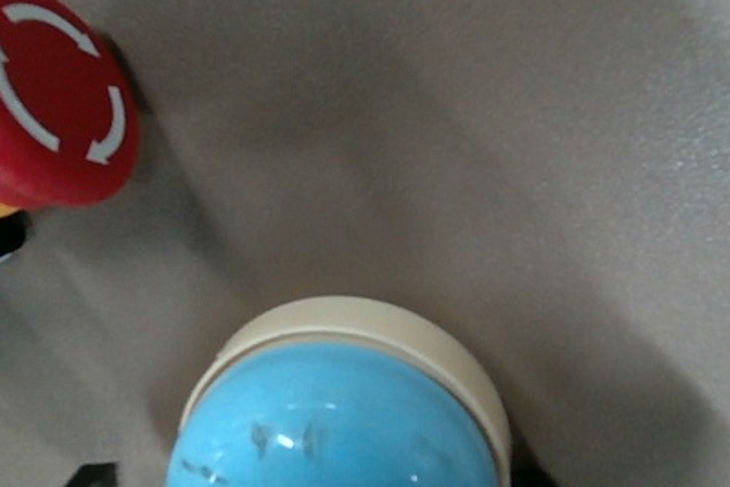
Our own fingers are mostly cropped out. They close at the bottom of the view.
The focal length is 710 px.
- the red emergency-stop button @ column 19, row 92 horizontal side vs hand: Left.
